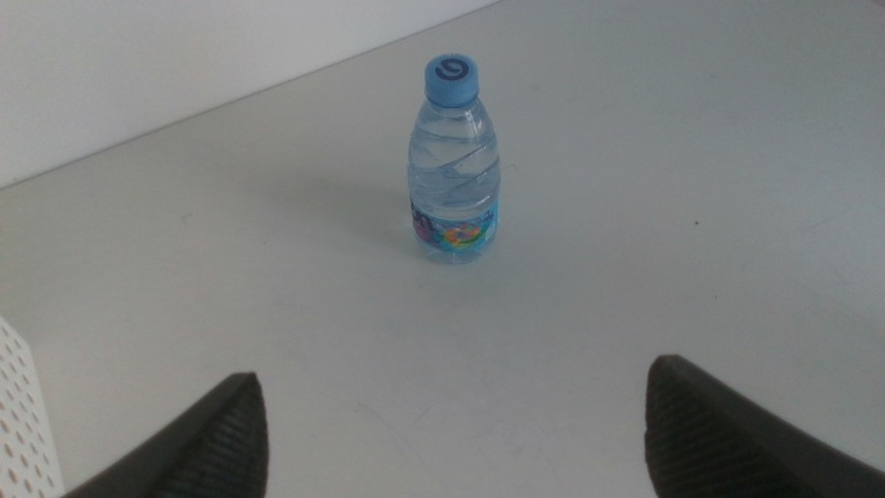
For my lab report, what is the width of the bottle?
6.1 cm.

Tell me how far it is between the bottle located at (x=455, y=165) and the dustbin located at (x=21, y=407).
31.3 cm.

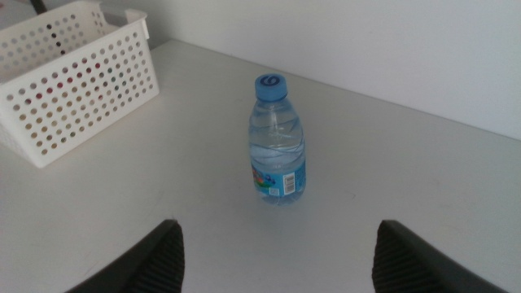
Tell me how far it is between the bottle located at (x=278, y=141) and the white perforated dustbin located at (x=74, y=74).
32.3 cm.

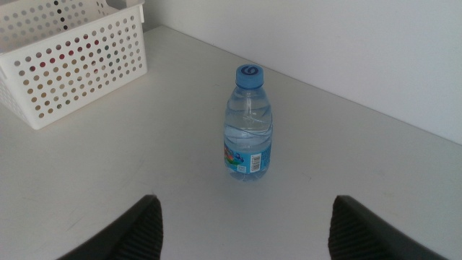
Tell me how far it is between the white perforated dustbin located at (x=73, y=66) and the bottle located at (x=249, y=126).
32.6 cm.

